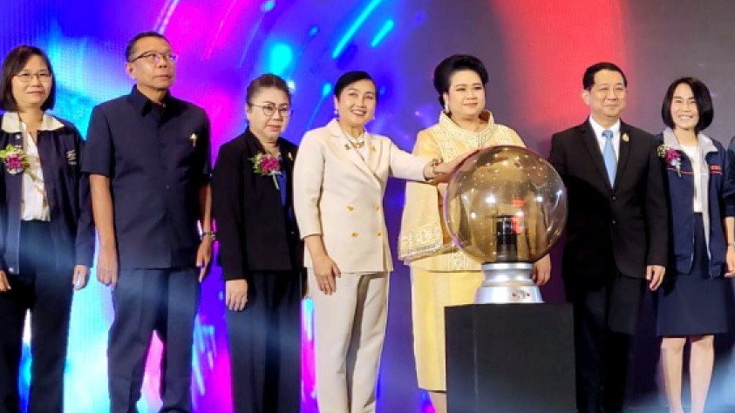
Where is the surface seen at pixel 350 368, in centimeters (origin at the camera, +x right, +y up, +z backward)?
(-6, -62, -435)

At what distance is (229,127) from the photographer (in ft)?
18.8

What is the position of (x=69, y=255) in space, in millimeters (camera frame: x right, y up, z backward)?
(-1074, -180, -4157)

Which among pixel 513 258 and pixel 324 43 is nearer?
pixel 513 258

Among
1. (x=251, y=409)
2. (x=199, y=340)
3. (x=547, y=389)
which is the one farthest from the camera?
(x=199, y=340)

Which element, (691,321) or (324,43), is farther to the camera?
(324,43)

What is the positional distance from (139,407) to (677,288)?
263 cm

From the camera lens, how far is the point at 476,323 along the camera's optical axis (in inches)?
141

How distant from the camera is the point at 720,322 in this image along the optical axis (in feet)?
14.5

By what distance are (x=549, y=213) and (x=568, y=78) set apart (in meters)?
2.45

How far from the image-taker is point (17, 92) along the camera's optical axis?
164 inches

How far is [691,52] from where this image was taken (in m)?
6.31

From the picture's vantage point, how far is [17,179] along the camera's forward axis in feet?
13.4

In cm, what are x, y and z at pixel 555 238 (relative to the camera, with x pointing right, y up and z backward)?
(66, -11, -394)

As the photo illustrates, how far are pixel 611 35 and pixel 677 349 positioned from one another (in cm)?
234

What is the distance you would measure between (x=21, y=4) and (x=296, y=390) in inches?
97.7

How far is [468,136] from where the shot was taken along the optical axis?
172 inches

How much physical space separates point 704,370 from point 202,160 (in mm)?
2154

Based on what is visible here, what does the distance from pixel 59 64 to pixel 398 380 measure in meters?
2.28

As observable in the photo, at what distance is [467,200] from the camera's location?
3.81 meters

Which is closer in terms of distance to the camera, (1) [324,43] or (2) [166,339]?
(2) [166,339]

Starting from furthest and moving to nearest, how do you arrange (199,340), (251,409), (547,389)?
(199,340)
(251,409)
(547,389)

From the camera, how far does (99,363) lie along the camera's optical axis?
18.1 ft
